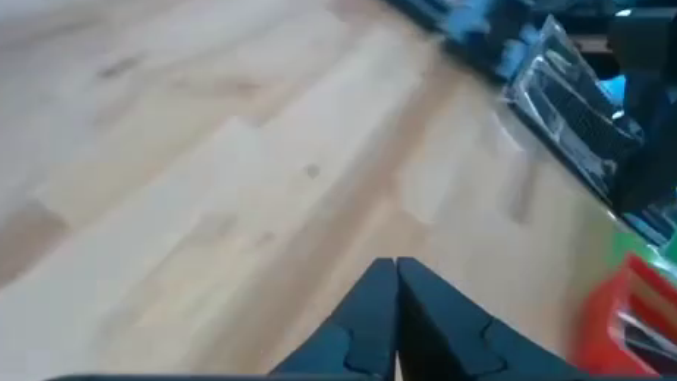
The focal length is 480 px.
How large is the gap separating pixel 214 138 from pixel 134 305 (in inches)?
5.42

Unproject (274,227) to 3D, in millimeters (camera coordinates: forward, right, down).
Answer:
(324, -43, 25)

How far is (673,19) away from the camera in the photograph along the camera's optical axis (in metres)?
0.185

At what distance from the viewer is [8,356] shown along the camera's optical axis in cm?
22.0

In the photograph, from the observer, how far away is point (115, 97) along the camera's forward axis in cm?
33.3

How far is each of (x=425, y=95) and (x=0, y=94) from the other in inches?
14.51

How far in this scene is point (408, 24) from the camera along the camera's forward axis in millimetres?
590

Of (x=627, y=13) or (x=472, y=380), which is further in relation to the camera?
(x=627, y=13)

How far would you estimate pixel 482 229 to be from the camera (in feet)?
1.360

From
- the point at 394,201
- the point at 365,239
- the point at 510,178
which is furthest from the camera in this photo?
the point at 510,178

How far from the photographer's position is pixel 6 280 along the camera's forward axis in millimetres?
239

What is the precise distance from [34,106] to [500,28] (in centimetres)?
49.2

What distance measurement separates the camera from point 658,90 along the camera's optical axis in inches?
7.54

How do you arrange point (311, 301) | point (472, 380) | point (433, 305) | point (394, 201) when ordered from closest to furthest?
point (472, 380)
point (433, 305)
point (311, 301)
point (394, 201)

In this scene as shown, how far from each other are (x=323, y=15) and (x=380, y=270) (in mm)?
467

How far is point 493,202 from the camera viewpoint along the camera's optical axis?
1.458 feet

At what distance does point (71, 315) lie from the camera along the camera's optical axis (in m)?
0.241

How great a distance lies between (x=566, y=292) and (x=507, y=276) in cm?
6.5

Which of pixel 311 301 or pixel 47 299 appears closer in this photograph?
pixel 47 299

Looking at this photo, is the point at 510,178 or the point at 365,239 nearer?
the point at 365,239

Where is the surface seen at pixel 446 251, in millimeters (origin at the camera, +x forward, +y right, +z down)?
(378, 87, 49)

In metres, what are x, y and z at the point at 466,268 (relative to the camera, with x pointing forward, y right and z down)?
(0.376, 0.103, 0.063)

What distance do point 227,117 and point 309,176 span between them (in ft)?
0.252
